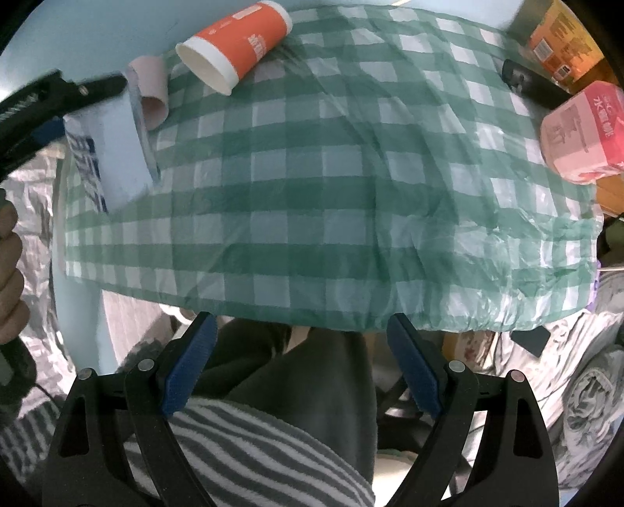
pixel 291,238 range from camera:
22 cm.
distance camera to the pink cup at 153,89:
19 cm.
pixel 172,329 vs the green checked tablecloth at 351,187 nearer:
The green checked tablecloth at 351,187.
